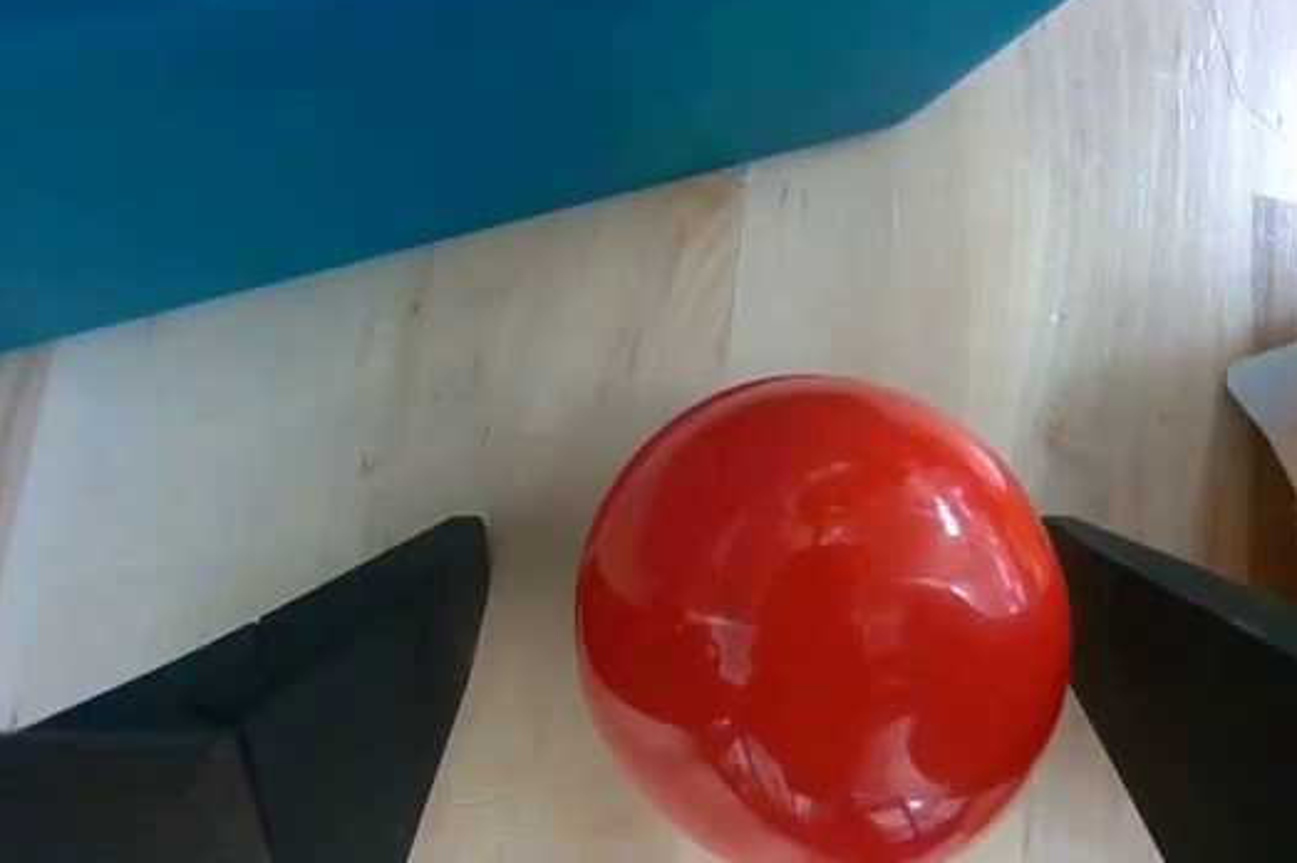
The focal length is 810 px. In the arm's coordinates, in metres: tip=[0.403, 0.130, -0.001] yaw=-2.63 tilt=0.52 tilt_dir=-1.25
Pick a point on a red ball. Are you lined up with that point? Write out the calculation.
Red ball: at (824, 611)
Spot straight below the gripper: (783, 553)
Offset right in the image ≈ -0.002 m
Offset up in the image ≈ -0.004 m
Image right, in the arm's axes = (cos(yaw), sin(yaw)) = (cos(-2.63), sin(-2.63)) = (-0.872, -0.490)
Image up, in the arm's axes = (-sin(yaw), cos(yaw)) = (0.490, -0.872)
Move = offset right × image right + offset up × image up = -0.002 × (-0.872, -0.490) + (-0.004) × (0.490, -0.872) = (0.000, 0.004) m
New position = tip + move = (0.403, 0.130) + (0.000, 0.004) = (0.403, 0.134) m
Length of the move = √(0.000² + 0.004²) = 0.004 m
Lined up (within 0.02 m)? 0.004 < 0.02, so yes
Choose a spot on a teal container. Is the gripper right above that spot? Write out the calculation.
Teal container: at (207, 132)
Spot straight below the gripper: (783, 553)
Offset right in the image ≈ -0.055 m
Offset up in the image ≈ 0.034 m
Image right, in the arm's axes = (cos(yaw), sin(yaw)) = (cos(-2.63), sin(-2.63)) = (-0.872, -0.490)
Image up, in the arm's axes = (-sin(yaw), cos(yaw)) = (0.490, -0.872)
Move = offset right × image right + offset up × image up = -0.055 × (-0.872, -0.490) + 0.034 × (0.490, -0.872) = (0.065, -0.003) m
New position = tip + move = (0.403, 0.130) + (0.065, -0.003) = (0.468, 0.127) m
Length of the move = √(0.065² + (-0.003)²) = 0.065 m
Lined up (within 0.02 m)? 0.065 ≥ 0.02, so no
